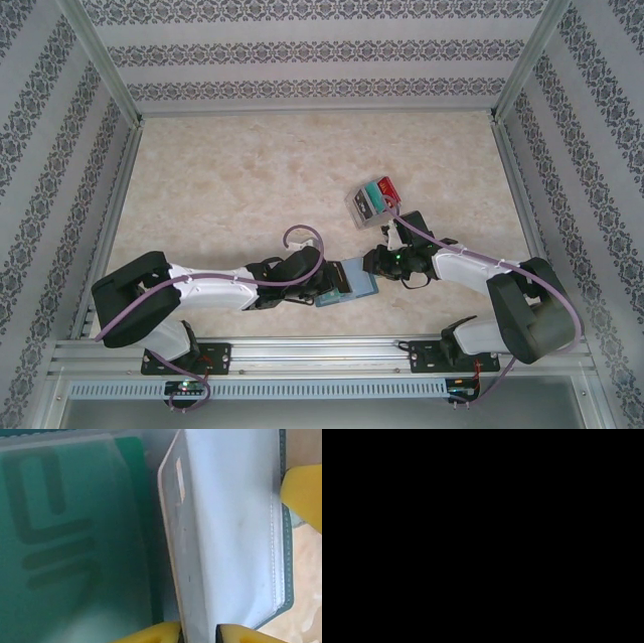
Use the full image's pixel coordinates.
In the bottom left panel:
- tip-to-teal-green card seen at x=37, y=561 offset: Left 4 cm, up 2 cm, forward 1 cm.
